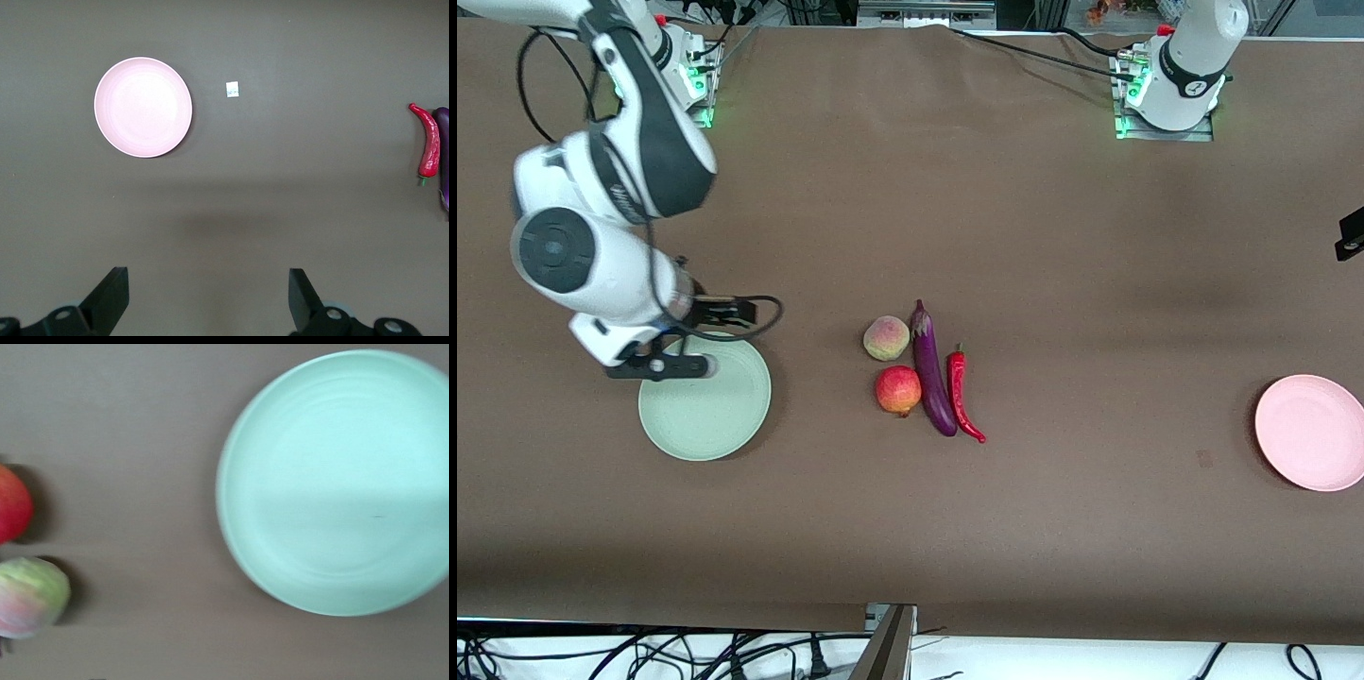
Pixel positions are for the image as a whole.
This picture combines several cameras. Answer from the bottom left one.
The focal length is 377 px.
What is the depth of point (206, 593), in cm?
38.2
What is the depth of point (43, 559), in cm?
38.3
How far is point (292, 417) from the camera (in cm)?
32.1
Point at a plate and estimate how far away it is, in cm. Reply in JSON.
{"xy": [354, 480], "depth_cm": 33.7}
